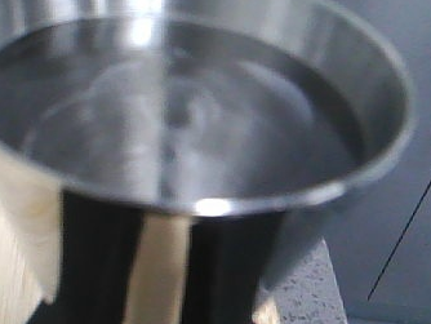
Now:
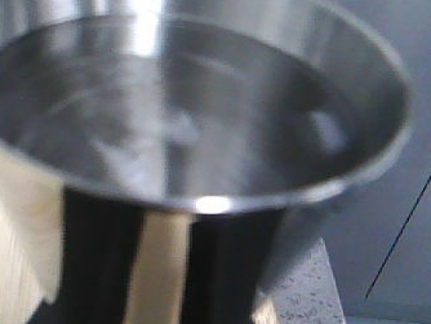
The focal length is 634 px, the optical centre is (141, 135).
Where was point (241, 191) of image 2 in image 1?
[242, 193]
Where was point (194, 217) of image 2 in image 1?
[194, 219]
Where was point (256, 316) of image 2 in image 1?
[257, 317]
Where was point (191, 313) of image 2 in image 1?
on the gripper
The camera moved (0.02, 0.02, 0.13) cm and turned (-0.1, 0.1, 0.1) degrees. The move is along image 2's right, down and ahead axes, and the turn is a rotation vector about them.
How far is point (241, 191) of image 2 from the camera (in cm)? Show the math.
In image 1: (242, 193)
Lens distortion: small
With the camera's turn undone = (242, 193) rotated by (0.1, -0.1, -0.1) degrees = (241, 192)
Parallax in y = 192 − 191 = 1 px, too small to triangulate
Depth by eye ≈ 8.9 cm
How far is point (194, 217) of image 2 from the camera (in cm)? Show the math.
In image 1: (194, 219)
Lens distortion: small
With the camera's turn undone = (194, 219) rotated by (0.1, -0.1, -0.1) degrees = (193, 218)
Parallax in x = 193 − 194 = -1 px, too small to triangulate
Depth by eye ≈ 5.1 cm
